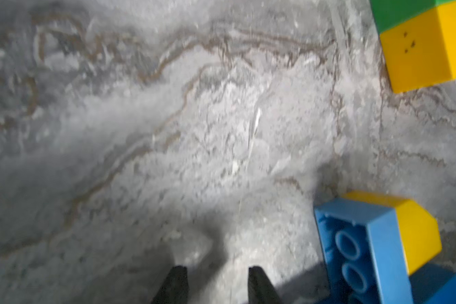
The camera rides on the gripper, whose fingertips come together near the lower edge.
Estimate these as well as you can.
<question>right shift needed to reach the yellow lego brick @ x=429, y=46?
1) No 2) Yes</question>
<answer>2</answer>
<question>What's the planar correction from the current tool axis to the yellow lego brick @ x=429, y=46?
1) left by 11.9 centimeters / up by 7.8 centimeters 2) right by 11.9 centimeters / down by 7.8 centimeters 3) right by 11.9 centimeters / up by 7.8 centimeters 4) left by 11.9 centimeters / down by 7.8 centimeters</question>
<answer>3</answer>
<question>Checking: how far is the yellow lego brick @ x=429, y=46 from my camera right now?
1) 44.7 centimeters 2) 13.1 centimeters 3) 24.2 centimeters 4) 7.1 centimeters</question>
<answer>2</answer>
